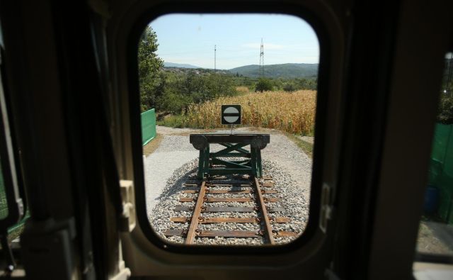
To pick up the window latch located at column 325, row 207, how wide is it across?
1.4 in
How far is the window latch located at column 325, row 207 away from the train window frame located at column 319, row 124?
9.7 in
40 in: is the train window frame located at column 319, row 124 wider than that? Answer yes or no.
no
